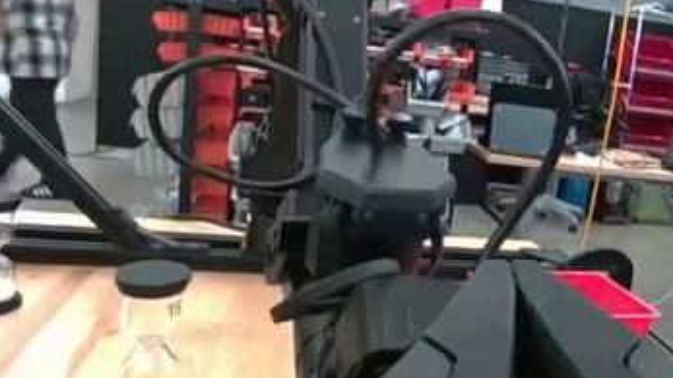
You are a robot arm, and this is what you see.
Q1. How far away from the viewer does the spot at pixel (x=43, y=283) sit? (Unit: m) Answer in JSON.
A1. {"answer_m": 0.663}

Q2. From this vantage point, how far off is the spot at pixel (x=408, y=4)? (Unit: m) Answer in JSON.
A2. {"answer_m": 2.312}

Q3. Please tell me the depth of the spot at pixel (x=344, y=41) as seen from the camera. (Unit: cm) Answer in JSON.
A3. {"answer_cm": 40.5}

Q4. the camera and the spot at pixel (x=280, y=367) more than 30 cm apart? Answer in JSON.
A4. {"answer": true}

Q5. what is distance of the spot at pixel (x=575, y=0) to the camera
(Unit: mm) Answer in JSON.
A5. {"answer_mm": 4545}

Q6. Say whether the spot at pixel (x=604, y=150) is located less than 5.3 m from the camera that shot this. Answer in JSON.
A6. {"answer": true}

